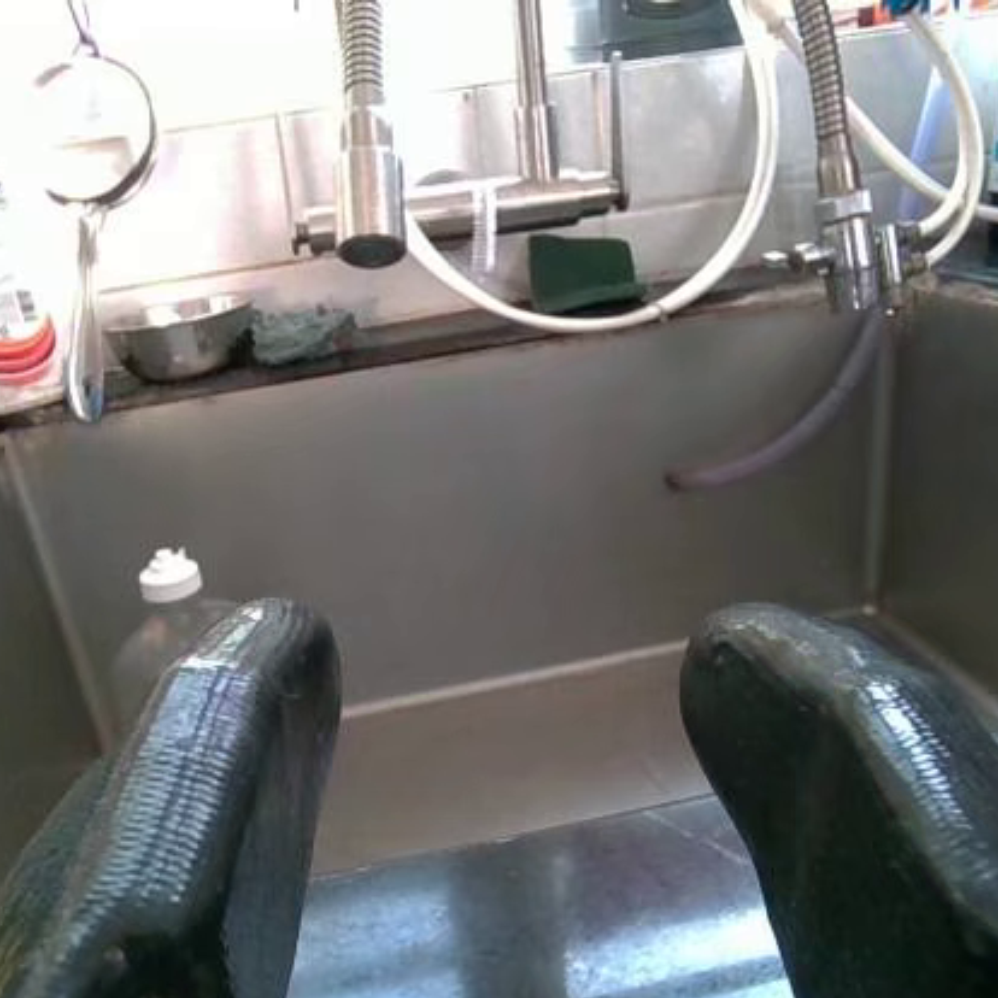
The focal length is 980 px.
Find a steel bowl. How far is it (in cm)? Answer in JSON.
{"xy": [177, 338], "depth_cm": 51.7}
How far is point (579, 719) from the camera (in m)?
0.587
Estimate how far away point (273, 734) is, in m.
0.072
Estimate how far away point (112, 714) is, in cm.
57.1
